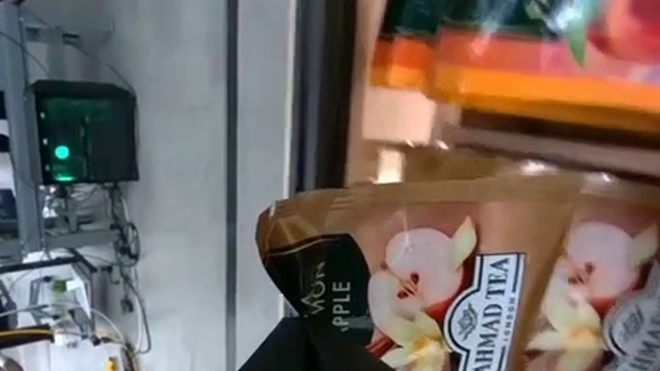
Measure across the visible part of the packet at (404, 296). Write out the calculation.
Physical size ≈ 5.9 cm
Edge pixels: (285, 296), (540, 296)
Size in pixels = 540 - 285 = 255 px
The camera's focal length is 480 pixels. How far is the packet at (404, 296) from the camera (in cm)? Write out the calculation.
Distance from the camera = focal length * physical size / size in pixels = 480 * 5.9 / 255 = 11.1 cm
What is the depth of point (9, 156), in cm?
246.6
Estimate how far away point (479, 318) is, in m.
0.111
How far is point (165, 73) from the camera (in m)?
2.100
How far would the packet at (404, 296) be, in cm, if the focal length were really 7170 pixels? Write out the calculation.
Distance from the camera = focal length * physical size / size in pixels = 7170 * 5.9 / 255 = 165.9 cm
